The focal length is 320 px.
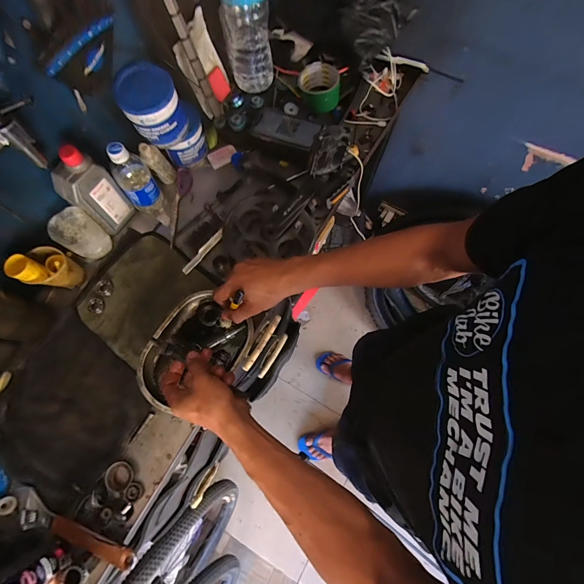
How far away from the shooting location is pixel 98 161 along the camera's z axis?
56.2 cm

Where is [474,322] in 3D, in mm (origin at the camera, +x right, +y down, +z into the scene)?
(151, 25, 260)

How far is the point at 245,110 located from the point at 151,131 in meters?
0.235

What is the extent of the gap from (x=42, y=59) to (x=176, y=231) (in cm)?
32.4

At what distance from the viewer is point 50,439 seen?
1.786 feet

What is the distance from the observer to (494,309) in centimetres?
24.3

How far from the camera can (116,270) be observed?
63.0cm

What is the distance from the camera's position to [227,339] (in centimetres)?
58.2

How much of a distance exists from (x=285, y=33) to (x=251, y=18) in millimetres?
143

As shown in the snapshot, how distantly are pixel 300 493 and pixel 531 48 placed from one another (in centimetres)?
90.7

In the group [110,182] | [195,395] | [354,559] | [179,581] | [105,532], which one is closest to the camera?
[354,559]

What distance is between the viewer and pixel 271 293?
1.552ft

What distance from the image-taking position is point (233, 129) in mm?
691

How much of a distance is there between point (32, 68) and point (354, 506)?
690 millimetres

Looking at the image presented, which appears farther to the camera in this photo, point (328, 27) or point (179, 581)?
point (179, 581)

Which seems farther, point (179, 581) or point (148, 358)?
point (179, 581)

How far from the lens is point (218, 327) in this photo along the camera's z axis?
0.587 meters

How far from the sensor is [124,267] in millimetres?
632

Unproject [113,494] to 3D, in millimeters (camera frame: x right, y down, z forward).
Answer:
(-294, 333, 517)

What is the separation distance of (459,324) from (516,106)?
0.792 meters

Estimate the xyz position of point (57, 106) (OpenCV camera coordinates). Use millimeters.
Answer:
(-359, -284, 482)

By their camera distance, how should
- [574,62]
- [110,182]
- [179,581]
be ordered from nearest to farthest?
[110,182], [574,62], [179,581]

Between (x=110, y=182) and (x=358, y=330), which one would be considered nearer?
(x=110, y=182)
